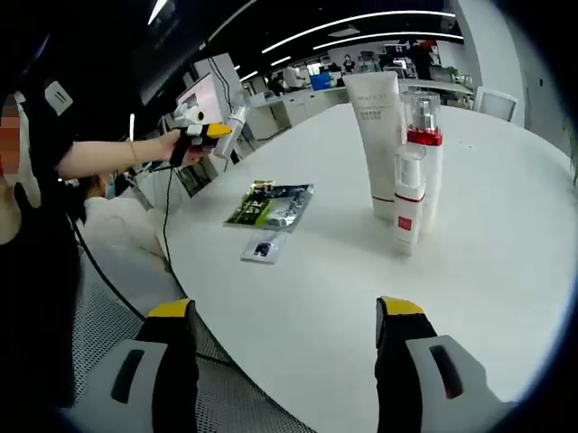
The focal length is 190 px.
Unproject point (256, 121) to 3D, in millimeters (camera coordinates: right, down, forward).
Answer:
(-570, -1887, 3400)

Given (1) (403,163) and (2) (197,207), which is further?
(2) (197,207)

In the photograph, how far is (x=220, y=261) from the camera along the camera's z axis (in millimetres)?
296

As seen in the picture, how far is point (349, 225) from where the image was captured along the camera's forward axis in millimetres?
261

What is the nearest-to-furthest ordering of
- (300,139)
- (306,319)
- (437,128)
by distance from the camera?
(437,128), (306,319), (300,139)

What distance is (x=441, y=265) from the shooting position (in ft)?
0.523

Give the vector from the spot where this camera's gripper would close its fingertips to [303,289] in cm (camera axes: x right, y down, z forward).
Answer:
(1.1, 2.9, 8.3)

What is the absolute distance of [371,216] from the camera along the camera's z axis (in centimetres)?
25.8

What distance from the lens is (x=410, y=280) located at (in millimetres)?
167

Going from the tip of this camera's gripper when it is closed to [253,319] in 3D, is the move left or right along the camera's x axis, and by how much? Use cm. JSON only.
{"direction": "left", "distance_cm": 4.8}

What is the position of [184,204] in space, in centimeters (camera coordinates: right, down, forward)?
(-32.4, -4.2, 55.8)

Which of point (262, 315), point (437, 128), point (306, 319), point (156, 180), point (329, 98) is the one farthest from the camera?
point (329, 98)

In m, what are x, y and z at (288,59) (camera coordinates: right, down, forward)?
(0.101, -4.547, 4.140)

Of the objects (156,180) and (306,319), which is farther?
(156,180)

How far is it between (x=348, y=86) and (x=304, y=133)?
0.554 metres

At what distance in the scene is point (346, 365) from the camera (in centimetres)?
12.8

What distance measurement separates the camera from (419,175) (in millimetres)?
131

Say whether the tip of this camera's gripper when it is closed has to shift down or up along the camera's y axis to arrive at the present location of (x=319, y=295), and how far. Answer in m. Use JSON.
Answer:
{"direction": "down", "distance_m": 0.032}

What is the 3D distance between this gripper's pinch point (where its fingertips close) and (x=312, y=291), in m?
0.085

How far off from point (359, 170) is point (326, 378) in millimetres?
354

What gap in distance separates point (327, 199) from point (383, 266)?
161mm

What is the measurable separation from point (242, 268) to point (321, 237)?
4.85 inches

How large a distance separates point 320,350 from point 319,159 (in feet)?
1.369

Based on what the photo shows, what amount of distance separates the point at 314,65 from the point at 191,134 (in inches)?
228.72

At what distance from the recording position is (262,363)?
15.3 cm

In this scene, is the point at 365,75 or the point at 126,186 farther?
the point at 126,186

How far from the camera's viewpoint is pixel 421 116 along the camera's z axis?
0.127 metres
